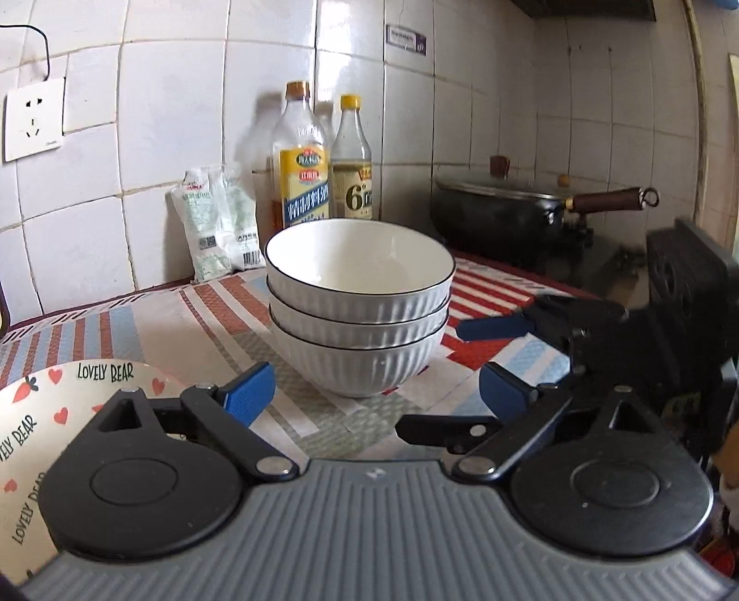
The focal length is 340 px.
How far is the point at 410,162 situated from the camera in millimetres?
680

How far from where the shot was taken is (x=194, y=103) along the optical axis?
0.371 m

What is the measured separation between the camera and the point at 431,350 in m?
0.206

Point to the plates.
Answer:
[60, 416]

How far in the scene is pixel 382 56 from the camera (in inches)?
21.46

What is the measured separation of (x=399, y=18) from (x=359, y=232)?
22.21 inches

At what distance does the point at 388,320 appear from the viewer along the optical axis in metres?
0.175

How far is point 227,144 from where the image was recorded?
426 millimetres

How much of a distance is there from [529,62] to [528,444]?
126.8cm

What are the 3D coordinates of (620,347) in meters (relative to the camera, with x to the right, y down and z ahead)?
(0.142, 0.036, 0.157)

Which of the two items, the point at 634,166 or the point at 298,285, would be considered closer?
the point at 298,285

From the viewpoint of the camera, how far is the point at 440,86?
2.202 feet

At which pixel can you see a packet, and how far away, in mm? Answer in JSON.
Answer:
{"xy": [217, 222], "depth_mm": 414}

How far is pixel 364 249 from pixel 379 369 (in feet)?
0.351

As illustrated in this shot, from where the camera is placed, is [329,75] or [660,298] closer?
[660,298]

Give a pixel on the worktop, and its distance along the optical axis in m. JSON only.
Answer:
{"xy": [194, 324], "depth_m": 0.313}

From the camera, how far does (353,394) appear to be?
0.205 m

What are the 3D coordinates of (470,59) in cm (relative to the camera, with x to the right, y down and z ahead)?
(24.8, -56.9, 71.1)

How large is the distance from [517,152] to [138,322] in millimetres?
1087

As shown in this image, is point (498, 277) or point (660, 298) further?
point (498, 277)

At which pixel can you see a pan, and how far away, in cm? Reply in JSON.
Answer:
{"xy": [499, 213], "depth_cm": 52.1}
